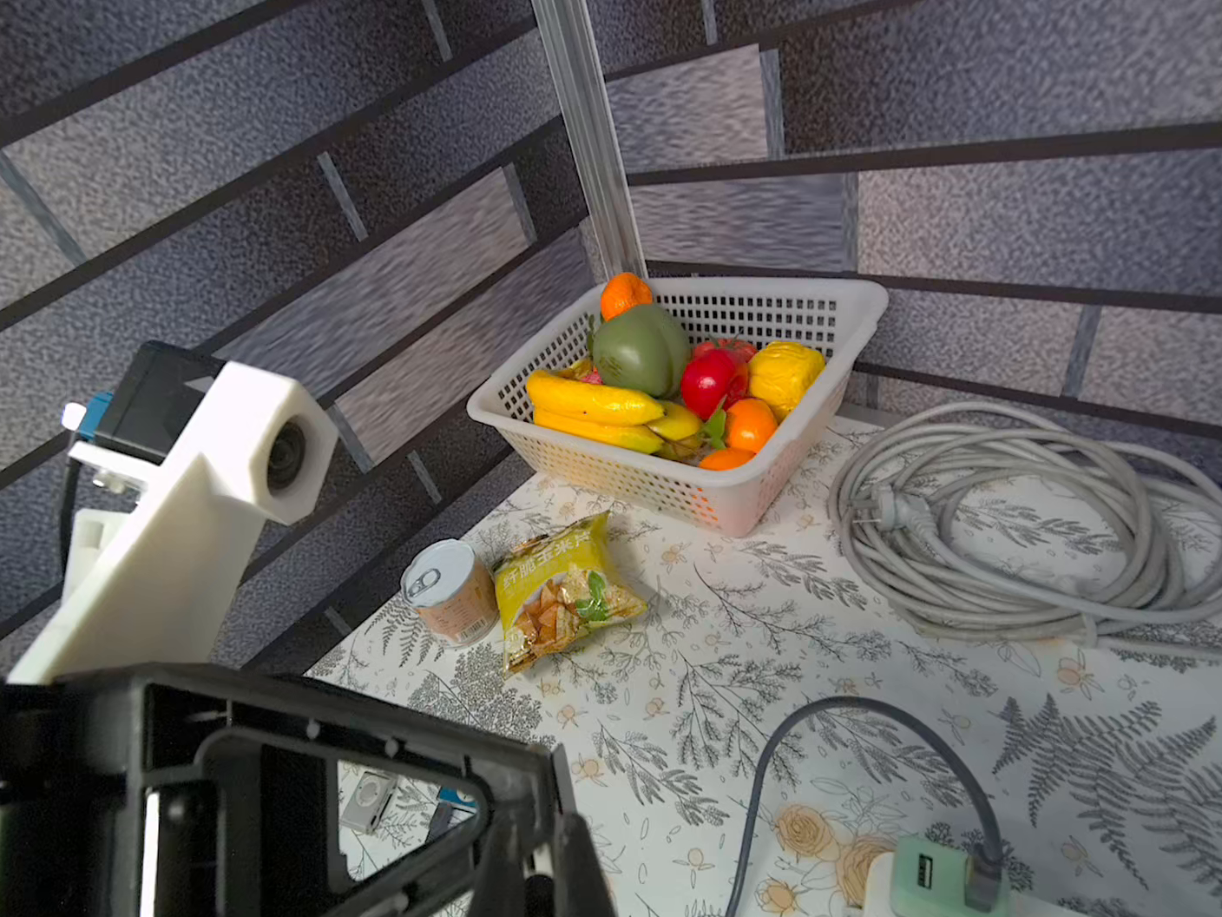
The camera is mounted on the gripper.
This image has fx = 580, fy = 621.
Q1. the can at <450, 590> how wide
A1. 7 centimetres

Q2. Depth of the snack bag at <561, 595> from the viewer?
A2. 49 centimetres

